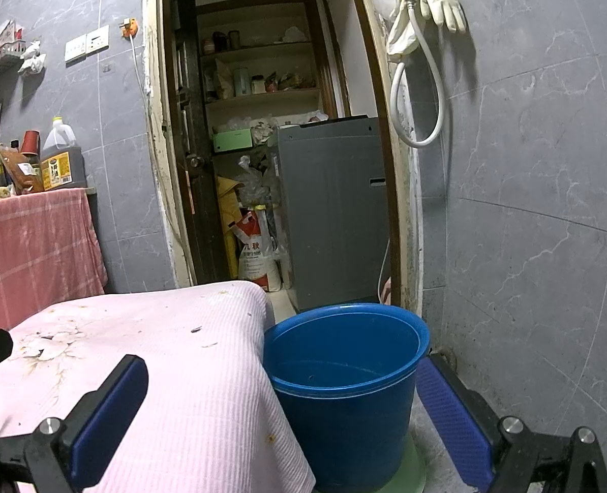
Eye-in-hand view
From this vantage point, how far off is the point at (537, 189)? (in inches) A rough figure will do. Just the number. 20
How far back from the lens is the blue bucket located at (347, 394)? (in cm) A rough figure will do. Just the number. 33
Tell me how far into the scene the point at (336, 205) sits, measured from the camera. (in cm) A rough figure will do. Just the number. 127
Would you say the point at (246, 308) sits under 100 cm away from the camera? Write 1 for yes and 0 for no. 1
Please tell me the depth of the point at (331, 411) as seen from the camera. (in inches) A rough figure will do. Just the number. 13
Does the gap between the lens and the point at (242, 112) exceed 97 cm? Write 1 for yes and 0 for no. 1
